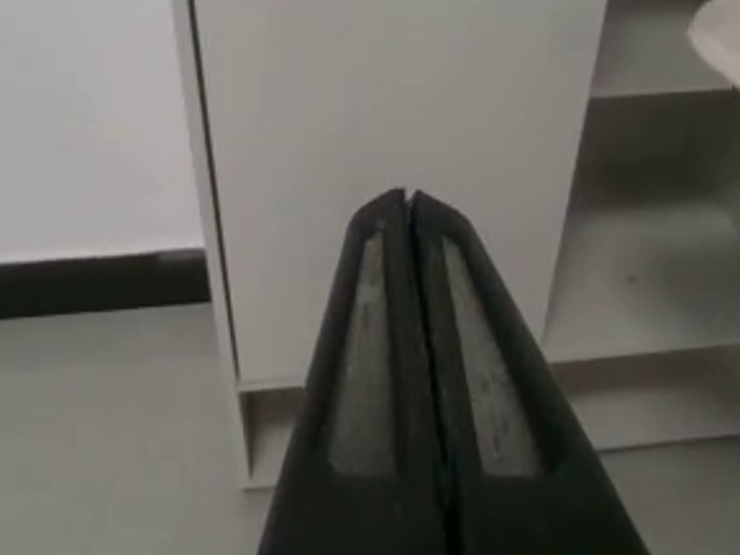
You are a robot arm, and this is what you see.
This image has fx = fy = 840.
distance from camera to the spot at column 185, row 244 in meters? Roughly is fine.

Approximately 0.75 metres

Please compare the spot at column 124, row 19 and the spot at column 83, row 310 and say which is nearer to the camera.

The spot at column 124, row 19

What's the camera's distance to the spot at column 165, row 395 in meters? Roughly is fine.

Approximately 0.70 metres

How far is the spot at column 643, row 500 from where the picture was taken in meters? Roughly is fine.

Approximately 0.66 metres

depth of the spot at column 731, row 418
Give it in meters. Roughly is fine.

Approximately 0.70 metres

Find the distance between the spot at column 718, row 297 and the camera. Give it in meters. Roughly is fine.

Approximately 0.64 metres

